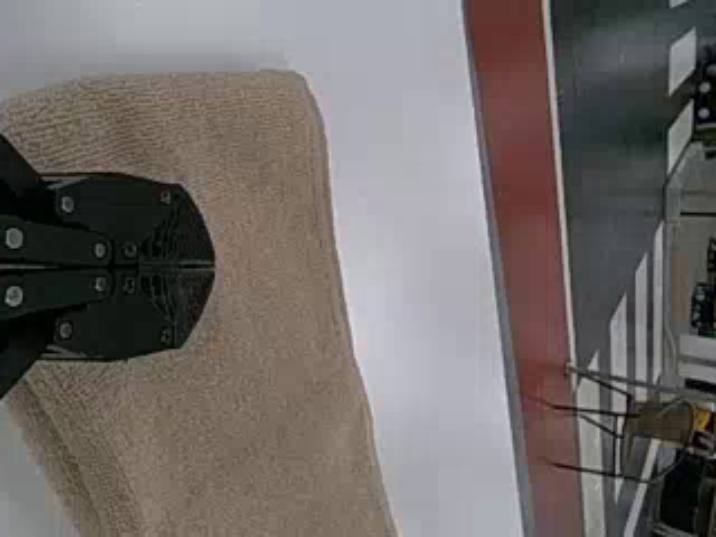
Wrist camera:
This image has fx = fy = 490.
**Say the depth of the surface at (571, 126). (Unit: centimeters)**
Depth: 307.4 cm.

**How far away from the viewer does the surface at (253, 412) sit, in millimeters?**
Around 281 mm.

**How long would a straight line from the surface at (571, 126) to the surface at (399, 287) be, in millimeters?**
I get 3157 mm.

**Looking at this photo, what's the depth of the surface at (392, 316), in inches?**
14.8 in.

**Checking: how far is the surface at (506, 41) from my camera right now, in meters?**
About 2.268 m.

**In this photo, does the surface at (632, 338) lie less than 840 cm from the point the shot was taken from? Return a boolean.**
True

